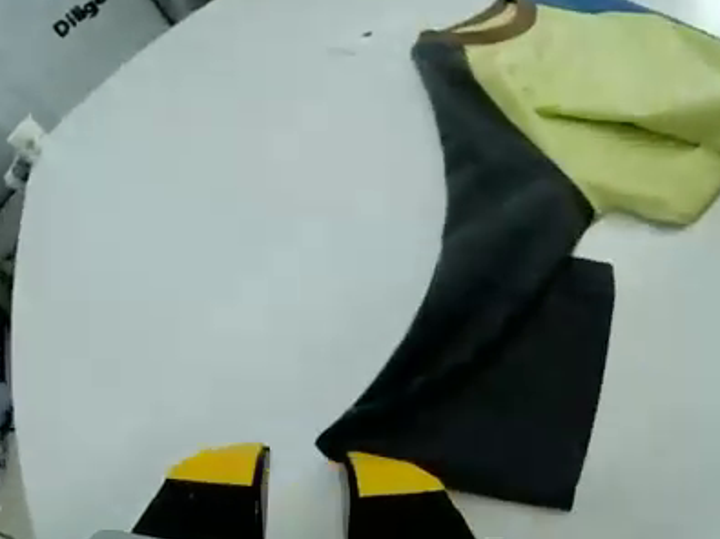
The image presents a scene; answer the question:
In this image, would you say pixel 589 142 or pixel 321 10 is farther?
pixel 321 10

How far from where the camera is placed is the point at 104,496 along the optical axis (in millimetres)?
169

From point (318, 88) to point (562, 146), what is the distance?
20.6 centimetres

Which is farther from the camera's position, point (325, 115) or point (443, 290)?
point (325, 115)

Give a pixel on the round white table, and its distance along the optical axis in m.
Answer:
(208,210), 0.265 m

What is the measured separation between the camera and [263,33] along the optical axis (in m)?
0.43

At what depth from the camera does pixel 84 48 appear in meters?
1.58

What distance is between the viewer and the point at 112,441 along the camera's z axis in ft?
0.62

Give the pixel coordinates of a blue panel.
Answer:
(609, 0)

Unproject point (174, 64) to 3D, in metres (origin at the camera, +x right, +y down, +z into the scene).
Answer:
(-0.275, -0.323, 0.488)

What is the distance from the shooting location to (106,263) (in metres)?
0.28

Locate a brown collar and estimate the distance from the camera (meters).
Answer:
(513, 20), 0.289 meters

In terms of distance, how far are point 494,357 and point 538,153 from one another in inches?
4.83

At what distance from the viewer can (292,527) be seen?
0.471 feet

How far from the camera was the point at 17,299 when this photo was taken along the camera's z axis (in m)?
0.31

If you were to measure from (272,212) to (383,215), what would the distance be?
7.5cm

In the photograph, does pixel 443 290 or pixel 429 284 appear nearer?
pixel 443 290

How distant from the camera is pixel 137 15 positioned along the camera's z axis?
65.69 inches

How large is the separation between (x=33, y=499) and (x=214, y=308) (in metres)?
0.23

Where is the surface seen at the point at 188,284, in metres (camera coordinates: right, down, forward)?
(-0.110, 0.010, 0.233)
